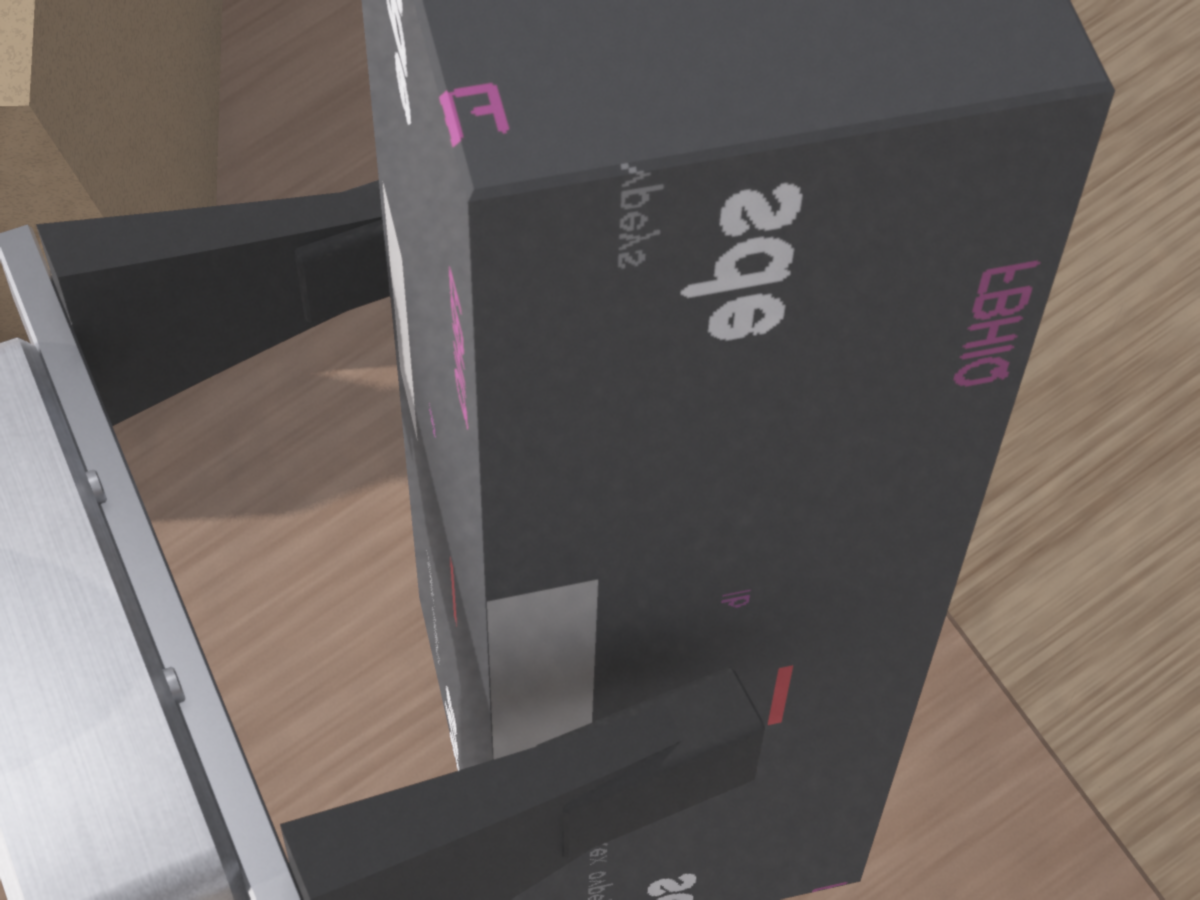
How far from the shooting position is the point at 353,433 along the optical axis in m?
0.712

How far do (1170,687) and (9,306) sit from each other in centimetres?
115.0

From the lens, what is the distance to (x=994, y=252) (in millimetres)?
238

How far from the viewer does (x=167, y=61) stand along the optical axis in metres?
0.661

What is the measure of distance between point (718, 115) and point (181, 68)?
1.625 feet

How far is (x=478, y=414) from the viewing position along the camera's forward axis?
24.0 cm

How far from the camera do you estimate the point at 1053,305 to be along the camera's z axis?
168.1cm

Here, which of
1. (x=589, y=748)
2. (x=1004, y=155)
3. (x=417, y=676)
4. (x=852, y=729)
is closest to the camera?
(x=1004, y=155)

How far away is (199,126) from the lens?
27.88 inches

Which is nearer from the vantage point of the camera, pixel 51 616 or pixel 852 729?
pixel 51 616

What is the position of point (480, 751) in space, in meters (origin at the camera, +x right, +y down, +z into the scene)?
(-0.019, 0.047, 0.336)

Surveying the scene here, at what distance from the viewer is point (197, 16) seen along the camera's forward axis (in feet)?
2.327

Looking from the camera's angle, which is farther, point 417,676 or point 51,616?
point 417,676

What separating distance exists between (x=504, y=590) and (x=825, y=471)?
43 millimetres

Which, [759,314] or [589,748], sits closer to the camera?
[759,314]

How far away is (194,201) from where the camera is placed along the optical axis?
69.7 cm

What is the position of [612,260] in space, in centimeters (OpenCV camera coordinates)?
(0.1, -2.0, 22.3)

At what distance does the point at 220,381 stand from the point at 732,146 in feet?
1.717

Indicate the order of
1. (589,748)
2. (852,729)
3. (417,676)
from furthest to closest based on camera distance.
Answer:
(417,676) > (852,729) > (589,748)

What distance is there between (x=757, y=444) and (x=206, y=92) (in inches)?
19.67

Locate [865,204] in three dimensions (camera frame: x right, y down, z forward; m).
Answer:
(0.028, -0.026, 0.225)

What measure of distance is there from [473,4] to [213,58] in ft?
1.748

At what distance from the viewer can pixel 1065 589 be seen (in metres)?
1.623
